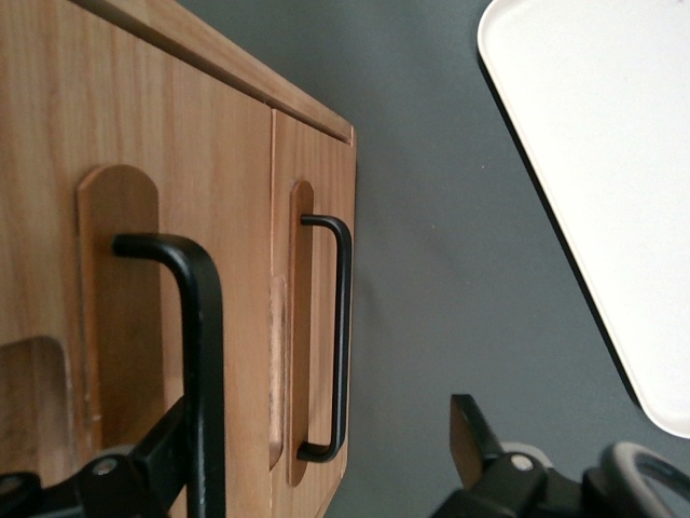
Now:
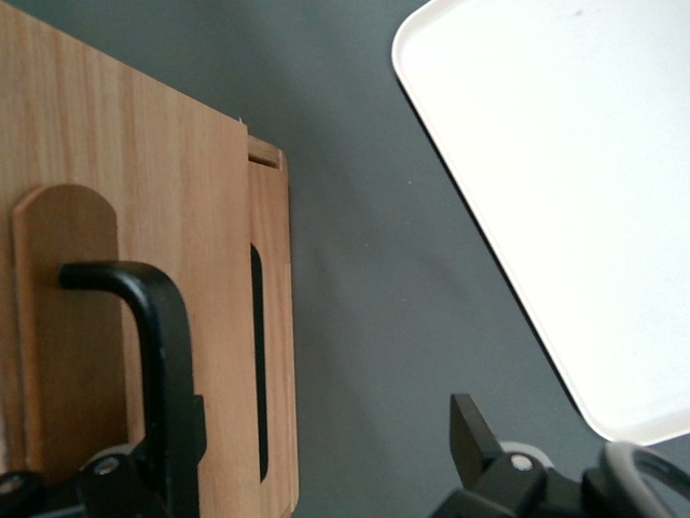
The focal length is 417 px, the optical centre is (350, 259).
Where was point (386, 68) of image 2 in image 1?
[467, 47]
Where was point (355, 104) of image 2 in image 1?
[432, 83]
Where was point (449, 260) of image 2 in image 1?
[516, 246]
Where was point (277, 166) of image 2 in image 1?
[349, 142]
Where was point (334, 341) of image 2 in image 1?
[393, 319]
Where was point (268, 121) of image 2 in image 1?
[340, 95]
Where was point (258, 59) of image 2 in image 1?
[333, 31]
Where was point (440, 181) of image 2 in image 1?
[514, 167]
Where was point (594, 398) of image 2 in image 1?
[653, 390]
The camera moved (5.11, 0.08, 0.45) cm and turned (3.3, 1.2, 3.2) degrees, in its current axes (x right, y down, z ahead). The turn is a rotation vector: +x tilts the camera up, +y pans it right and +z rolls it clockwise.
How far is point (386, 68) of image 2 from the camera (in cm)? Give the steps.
In image 1: (467, 47)
Lens distortion: small
With the camera's turn undone = (467, 47) rotated by (-3.3, -1.2, -3.2) degrees = (444, 72)
Disparity in x = 444 - 386 = 58 px
Pixels from centre = 444 - 350 = 94 px
Depth = (focal length * move right - pixels from centre * move ahead) / disparity = (417 * 5.11 - 94 * 0.45) / 58 = (2130.87 - 42.3) / 58 = 2088.57 / 58 = 36.0 cm
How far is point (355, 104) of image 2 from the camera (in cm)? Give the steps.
In image 1: (432, 83)
Lens distortion: small
With the camera's turn undone = (432, 83) rotated by (-3.3, -1.2, -3.2) degrees = (412, 107)
Disparity in x = 412 - 355 = 57 px
Pixels from centre = 412 - 350 = 62 px
Depth = (focal length * move right - pixels from centre * move ahead) / disparity = (417 * 5.11 - 62 * 0.45) / 57 = (2130.87 - 27.9) / 57 = 2102.97 / 57 = 36.9 cm
